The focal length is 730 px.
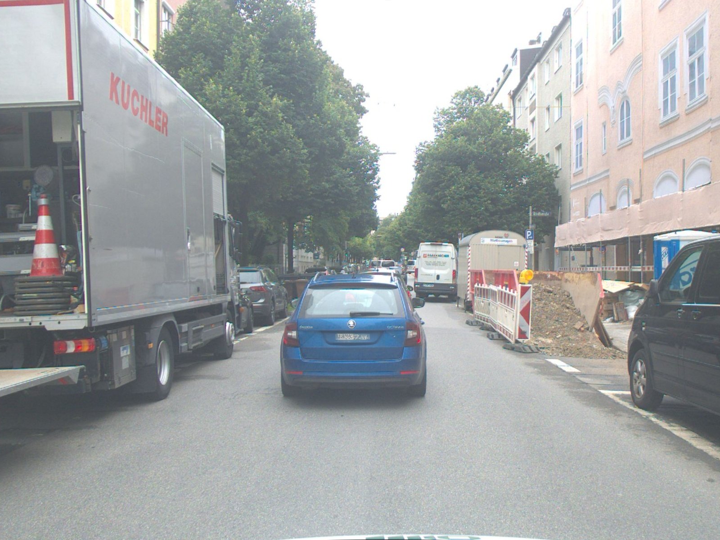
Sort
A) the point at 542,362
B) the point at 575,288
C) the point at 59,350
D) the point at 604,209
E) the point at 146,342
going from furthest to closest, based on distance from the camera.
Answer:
the point at 604,209, the point at 575,288, the point at 542,362, the point at 146,342, the point at 59,350

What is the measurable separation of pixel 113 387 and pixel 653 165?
64.5 feet

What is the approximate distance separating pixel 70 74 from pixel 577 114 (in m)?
28.9

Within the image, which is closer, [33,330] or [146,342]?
[33,330]

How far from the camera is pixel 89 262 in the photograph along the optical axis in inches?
251

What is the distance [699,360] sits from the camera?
693 cm

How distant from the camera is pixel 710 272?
22.7 feet

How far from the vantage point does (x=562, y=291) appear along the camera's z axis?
17652 mm

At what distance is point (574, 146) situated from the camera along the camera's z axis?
32396mm

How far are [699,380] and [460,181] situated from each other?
1269 inches

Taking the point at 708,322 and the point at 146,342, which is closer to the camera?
the point at 708,322

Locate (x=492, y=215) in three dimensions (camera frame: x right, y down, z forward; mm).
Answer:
(7301, -2876, 39904)

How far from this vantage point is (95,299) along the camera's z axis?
257 inches

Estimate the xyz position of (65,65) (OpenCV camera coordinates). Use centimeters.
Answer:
(-250, -166, 624)

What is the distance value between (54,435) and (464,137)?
114 ft

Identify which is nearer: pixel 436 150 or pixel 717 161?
pixel 717 161

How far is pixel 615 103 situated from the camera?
26465 mm

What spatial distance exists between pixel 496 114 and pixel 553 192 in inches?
215

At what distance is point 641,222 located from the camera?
2163 centimetres

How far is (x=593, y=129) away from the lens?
29298mm

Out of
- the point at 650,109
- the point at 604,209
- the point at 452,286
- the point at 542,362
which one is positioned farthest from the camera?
the point at 452,286

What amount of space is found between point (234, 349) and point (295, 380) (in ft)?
17.8

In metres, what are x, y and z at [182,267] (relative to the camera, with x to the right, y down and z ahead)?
(-2.24, -0.04, 9.29)
